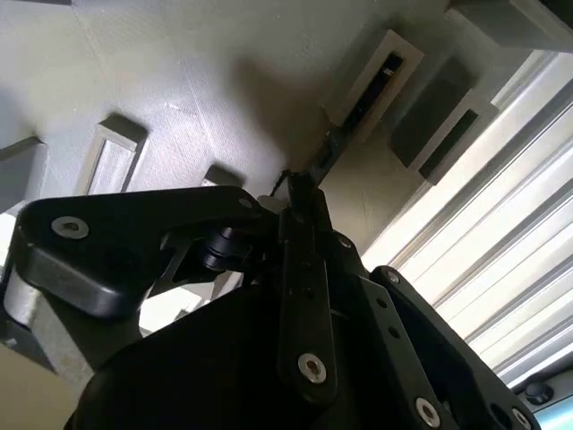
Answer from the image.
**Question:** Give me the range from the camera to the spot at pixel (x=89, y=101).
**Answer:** about 146 mm

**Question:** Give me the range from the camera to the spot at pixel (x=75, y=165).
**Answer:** about 160 mm

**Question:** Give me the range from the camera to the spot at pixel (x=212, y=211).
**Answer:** about 99 mm

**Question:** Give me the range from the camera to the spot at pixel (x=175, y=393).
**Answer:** about 57 mm

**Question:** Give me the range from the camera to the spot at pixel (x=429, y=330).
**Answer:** about 97 mm

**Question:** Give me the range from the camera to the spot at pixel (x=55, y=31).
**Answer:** about 134 mm

